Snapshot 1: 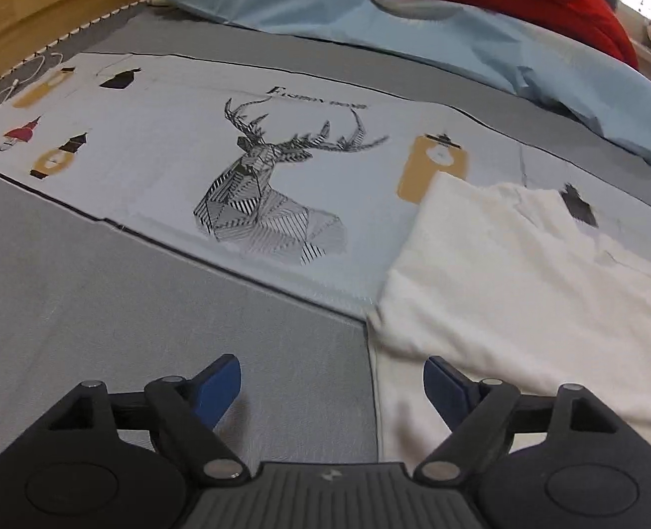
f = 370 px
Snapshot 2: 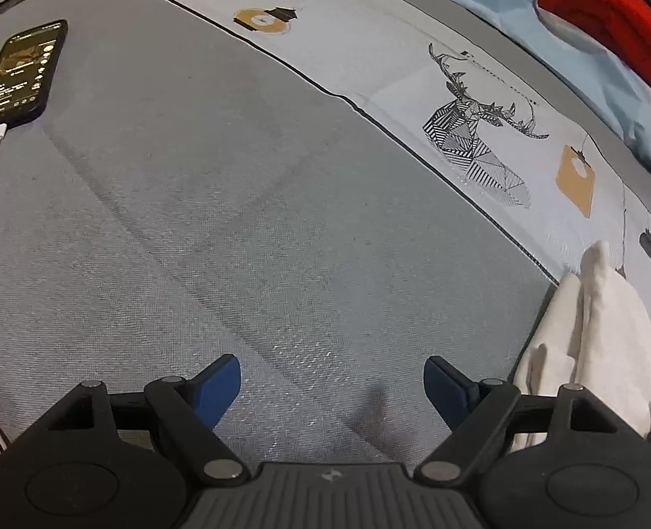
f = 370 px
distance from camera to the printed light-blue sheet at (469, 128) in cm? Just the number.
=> 33.2
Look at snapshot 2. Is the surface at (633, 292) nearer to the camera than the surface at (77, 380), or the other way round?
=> surface at (77, 380)
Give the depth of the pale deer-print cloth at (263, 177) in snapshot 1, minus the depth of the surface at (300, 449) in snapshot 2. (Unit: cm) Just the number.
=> 13.5
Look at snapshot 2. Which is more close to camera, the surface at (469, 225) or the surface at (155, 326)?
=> surface at (155, 326)
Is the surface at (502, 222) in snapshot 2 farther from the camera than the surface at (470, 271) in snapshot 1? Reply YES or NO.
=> YES.
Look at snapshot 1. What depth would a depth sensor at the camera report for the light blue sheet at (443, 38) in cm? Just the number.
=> 53.3
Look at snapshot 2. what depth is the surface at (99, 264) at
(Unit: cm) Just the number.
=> 18.6
